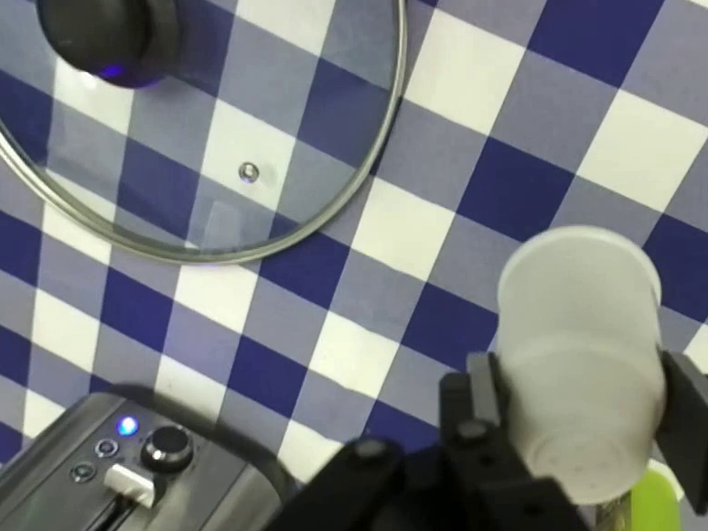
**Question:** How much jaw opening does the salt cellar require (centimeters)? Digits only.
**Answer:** 3.7

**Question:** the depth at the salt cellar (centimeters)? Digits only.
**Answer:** 14.8

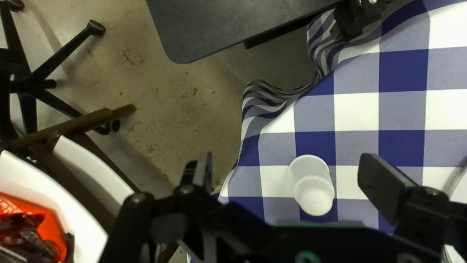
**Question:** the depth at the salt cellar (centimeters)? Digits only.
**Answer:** 25.7

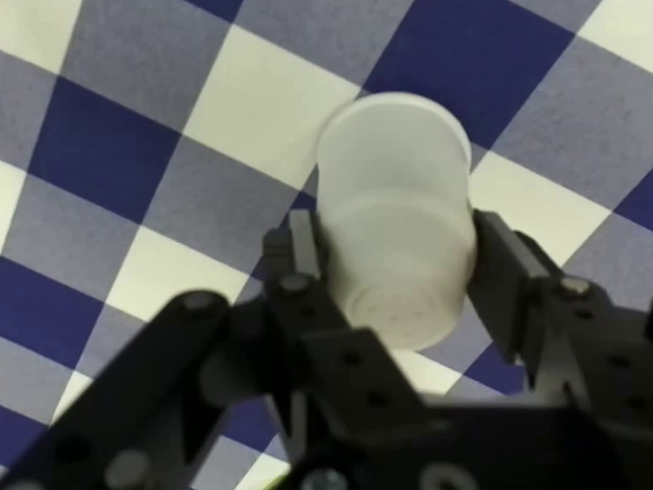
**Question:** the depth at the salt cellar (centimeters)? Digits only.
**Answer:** 15.1

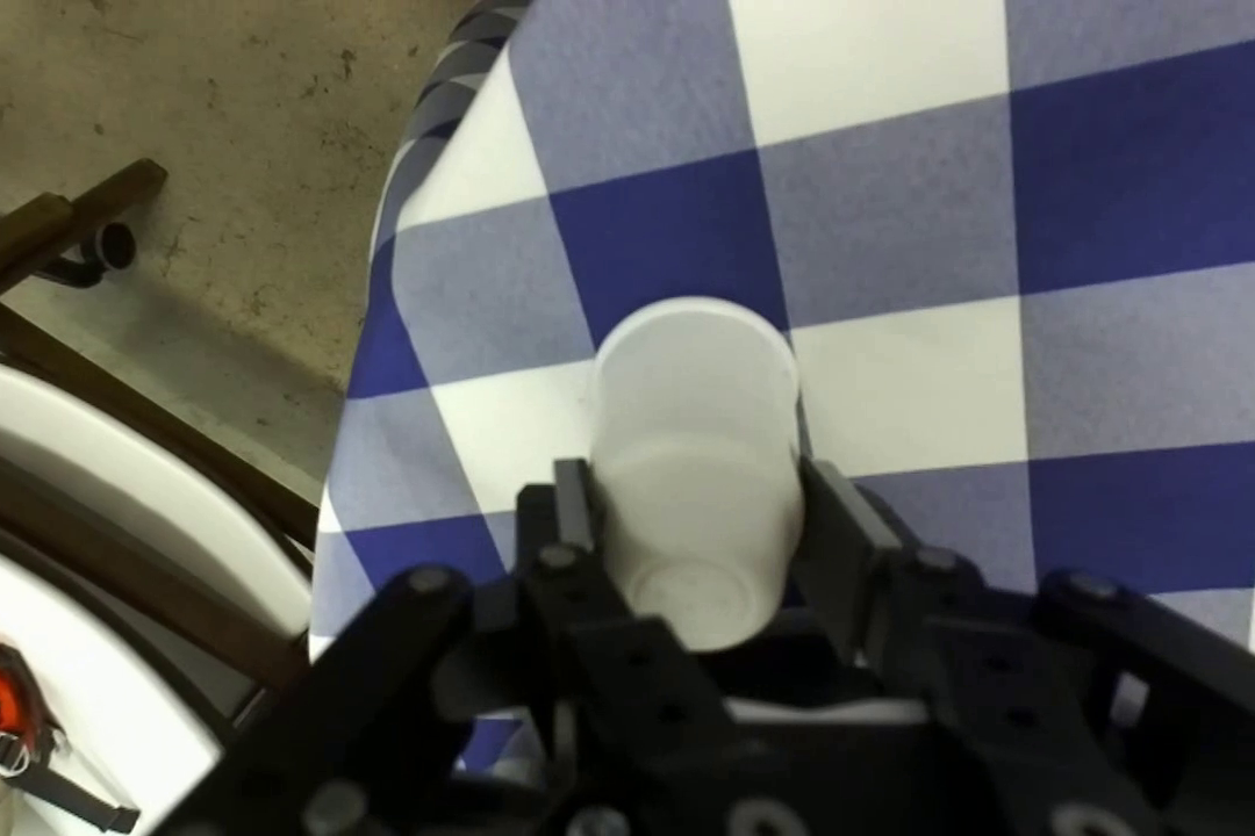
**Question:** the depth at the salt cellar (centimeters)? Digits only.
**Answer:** 15.4

